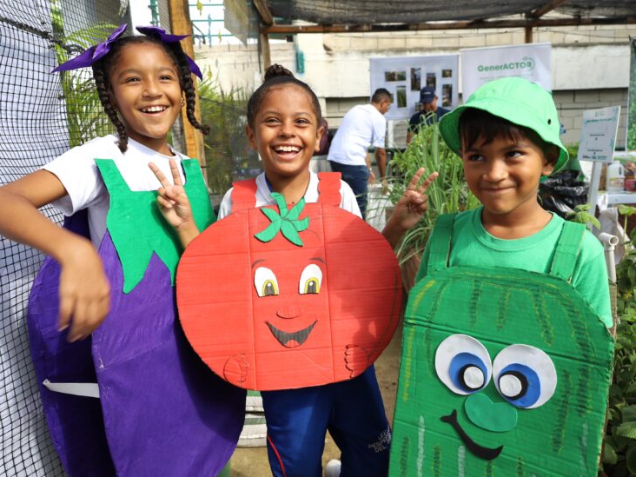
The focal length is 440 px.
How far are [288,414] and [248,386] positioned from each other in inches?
6.6

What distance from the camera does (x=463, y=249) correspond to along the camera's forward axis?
1151 mm

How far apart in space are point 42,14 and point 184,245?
1.20m

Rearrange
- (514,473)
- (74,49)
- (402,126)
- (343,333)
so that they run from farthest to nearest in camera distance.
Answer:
(402,126) > (74,49) > (343,333) > (514,473)

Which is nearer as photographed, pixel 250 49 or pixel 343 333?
pixel 343 333

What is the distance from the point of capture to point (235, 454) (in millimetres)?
2107

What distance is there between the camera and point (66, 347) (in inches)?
47.9

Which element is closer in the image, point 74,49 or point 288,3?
point 74,49

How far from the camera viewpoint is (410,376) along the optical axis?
105 cm

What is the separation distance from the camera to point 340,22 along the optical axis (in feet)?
20.3

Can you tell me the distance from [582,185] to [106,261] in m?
4.00

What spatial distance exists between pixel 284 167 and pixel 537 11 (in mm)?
6230

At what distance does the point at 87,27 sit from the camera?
7.40 ft

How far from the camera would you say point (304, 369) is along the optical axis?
1198 millimetres

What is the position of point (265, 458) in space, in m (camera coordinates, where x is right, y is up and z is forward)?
(-0.25, -1.04, 2.08)

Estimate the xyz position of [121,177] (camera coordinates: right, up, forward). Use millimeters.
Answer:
(-533, 165, 1191)

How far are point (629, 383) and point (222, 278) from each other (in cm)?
159

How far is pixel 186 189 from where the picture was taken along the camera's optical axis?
4.47ft

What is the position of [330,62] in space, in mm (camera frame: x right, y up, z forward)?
(276, 3866, 9600)

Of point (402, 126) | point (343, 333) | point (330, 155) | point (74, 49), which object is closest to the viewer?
point (343, 333)

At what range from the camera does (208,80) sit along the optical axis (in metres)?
3.62

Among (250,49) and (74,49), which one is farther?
(250,49)

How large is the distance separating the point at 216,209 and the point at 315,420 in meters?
1.75
